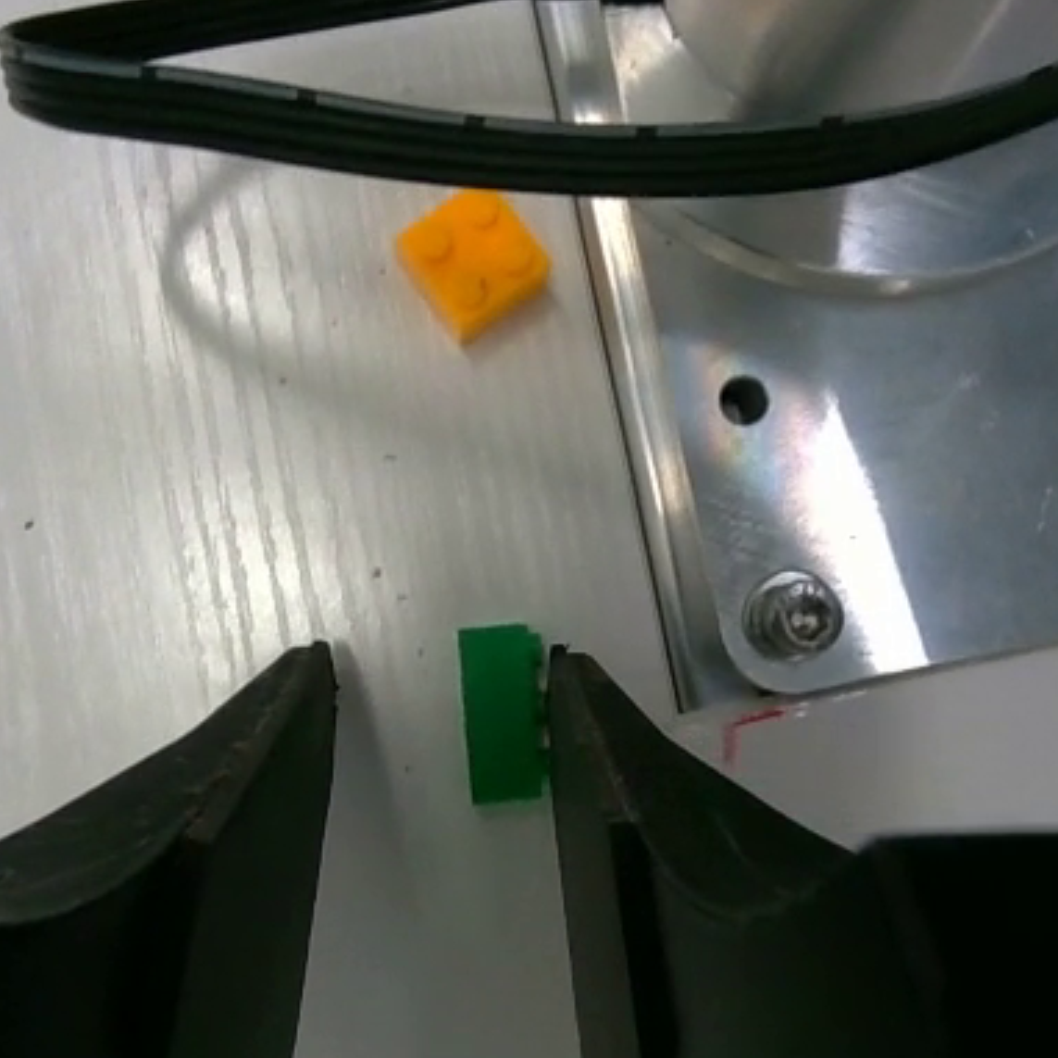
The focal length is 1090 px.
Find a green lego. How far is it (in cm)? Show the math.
Location: (504, 656)
Opposite edges: (500, 626), (505, 800)
Size in the image = √((505 − 500)² + (800 − 626)²) = 174 px
True size ≈ 2.4 cm
Depth = focal length × true size / size in the image = 1090 × 2.4 / 174 = 15.0 cm
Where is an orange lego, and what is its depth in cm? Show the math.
Location: (470, 254)
Opposite edges: (436, 209), (509, 307)
Size in the image = √((509 − 436)² + (307 − 209)²) = 122 px
True size ≈ 1.7 cm
Depth = focal length × true size / size in the image = 1090 × 1.7 / 122 = 15.2 cm
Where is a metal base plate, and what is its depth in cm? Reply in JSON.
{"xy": [978, 448], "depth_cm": 14.5}
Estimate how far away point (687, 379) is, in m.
0.148
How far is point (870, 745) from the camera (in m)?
0.148
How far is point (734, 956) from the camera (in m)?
0.050
